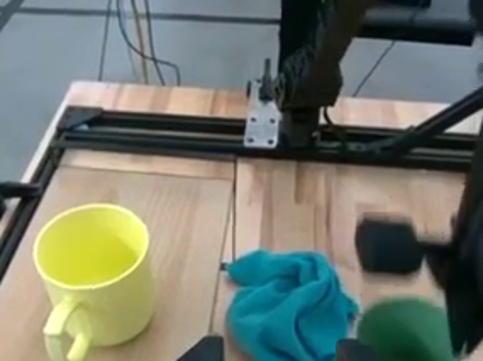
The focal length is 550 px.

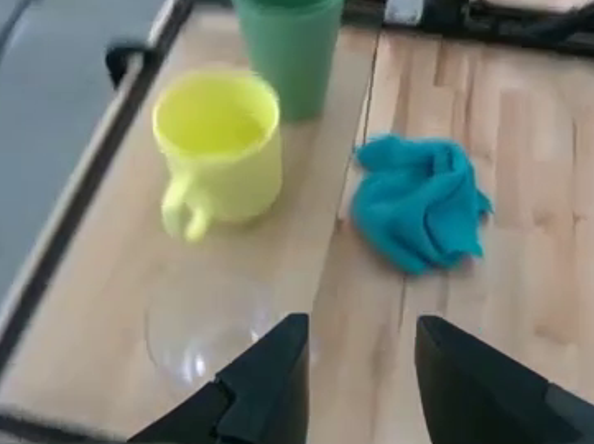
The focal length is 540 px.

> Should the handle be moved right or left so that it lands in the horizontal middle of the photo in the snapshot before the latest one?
right
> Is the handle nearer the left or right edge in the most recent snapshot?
left
